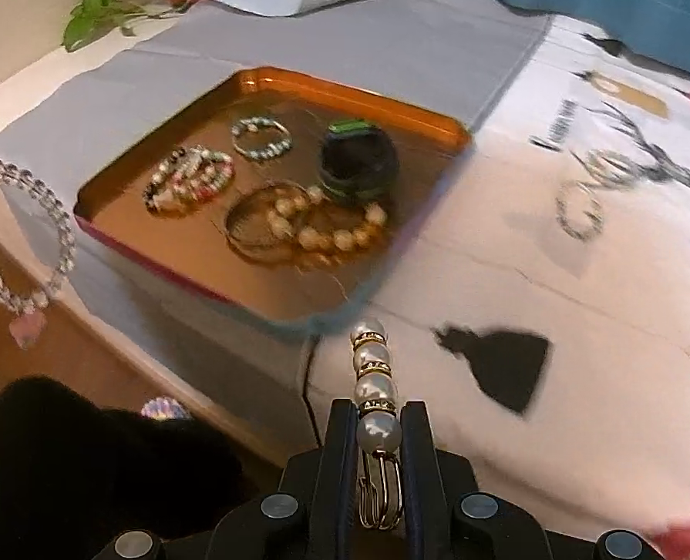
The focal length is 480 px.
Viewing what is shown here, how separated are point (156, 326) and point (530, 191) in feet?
1.040

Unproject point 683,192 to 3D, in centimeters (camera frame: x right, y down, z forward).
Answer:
(31.5, -8.4, 35.8)

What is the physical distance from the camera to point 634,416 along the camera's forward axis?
0.739ft

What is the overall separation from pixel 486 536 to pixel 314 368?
19.9 cm

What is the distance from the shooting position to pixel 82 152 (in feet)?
1.323

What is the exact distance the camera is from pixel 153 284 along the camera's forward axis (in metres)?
0.312

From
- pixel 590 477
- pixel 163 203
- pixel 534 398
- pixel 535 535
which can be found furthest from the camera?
pixel 163 203

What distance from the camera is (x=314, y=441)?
34.3cm

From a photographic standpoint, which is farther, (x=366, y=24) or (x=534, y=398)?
(x=366, y=24)

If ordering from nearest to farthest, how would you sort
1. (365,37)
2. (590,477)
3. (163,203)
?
(590,477)
(163,203)
(365,37)

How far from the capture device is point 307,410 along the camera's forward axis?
0.972ft

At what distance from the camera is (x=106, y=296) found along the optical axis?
0.403m

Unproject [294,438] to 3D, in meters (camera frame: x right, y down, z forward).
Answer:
(-0.042, 0.128, 0.368)

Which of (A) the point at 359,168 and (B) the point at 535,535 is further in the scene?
(A) the point at 359,168

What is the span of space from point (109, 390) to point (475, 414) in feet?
2.611

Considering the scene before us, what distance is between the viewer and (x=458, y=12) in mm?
637

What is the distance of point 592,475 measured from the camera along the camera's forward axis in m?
0.207

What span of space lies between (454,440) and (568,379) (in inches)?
2.99

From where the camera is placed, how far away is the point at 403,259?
303mm

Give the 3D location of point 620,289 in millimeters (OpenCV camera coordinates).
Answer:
(187, 6, 285)

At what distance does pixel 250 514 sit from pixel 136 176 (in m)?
0.363

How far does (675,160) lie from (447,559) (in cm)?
49.1

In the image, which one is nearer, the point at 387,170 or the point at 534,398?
the point at 534,398
